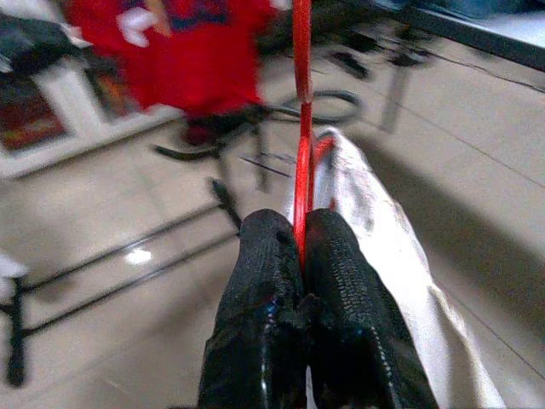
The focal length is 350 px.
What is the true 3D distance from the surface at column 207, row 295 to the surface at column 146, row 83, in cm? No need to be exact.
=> around 55 centimetres
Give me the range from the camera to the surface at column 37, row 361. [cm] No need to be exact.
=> around 85 centimetres
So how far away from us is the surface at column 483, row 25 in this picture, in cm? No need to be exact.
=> around 30 centimetres
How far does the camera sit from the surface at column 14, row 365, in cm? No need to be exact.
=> around 85 centimetres
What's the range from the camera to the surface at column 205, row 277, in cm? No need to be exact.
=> around 93 centimetres
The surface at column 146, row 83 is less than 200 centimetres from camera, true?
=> yes
